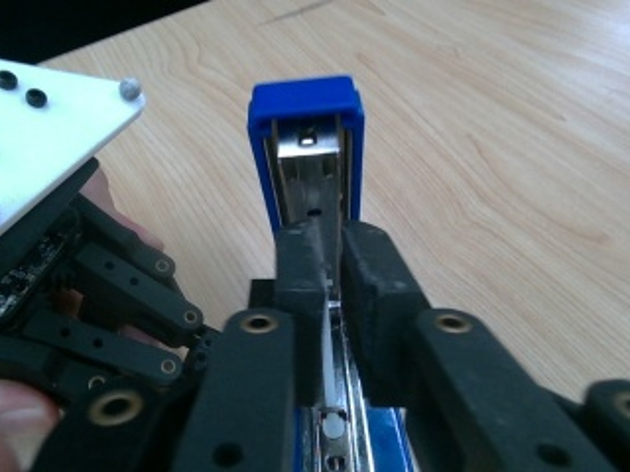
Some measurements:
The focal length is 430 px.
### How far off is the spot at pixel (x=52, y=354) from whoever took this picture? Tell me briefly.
The camera is 120 millimetres from the spot at pixel (x=52, y=354).

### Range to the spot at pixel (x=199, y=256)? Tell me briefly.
Somewhere near 232 millimetres.

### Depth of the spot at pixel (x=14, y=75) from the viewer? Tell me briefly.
Approximately 94 millimetres.

